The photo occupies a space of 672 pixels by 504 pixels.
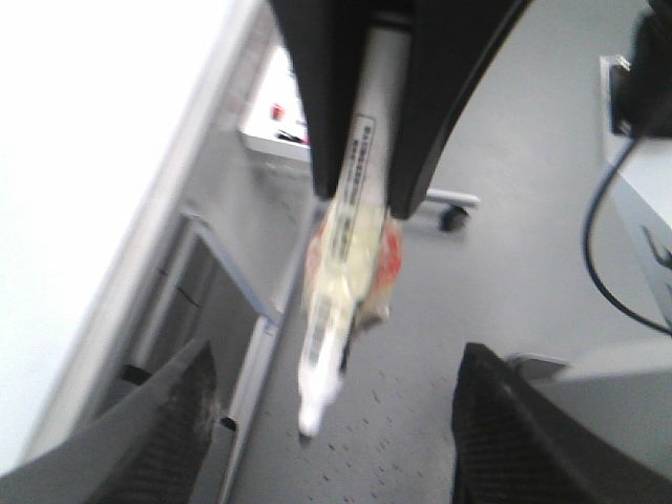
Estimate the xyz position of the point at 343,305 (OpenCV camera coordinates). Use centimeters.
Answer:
(0.2, 2.1, 14.9)

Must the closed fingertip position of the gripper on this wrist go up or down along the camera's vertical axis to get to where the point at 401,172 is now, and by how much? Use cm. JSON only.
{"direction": "up", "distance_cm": 4.8}

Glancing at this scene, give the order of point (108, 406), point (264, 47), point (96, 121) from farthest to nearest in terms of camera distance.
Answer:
point (264, 47) → point (108, 406) → point (96, 121)

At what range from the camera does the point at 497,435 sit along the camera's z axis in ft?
0.295

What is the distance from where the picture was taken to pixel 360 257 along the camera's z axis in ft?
0.472

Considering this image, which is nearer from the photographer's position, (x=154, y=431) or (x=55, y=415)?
(x=154, y=431)

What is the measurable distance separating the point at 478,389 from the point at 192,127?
0.312 meters

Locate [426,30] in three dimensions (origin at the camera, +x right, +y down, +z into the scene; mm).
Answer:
(18, -41, 107)

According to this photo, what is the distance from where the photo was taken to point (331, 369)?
159 mm

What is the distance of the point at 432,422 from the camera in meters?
1.031

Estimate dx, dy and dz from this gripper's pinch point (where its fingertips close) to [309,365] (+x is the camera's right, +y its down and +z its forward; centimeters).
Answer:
(-0.8, 0.8, 4.3)

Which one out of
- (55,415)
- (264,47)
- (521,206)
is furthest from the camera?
(521,206)

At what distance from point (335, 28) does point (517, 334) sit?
1.087 metres

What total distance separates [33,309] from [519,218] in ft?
3.661

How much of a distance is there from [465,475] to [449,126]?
0.254 feet

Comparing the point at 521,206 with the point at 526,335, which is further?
the point at 521,206

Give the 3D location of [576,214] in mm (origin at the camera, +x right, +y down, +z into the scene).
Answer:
(558, -38, 1210)

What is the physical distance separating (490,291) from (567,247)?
0.676 feet

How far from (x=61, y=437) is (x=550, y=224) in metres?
1.135

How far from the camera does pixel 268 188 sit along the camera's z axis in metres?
0.628

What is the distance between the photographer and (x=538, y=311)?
111.8cm

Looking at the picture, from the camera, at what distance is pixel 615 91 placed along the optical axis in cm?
45.2

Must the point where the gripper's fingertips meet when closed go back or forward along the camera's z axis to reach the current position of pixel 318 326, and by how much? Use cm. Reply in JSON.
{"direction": "forward", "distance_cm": 3.7}

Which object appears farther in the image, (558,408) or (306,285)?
(306,285)

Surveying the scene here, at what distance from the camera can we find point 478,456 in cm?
9.9

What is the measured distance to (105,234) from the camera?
312mm

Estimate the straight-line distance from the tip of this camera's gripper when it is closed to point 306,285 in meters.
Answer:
0.045
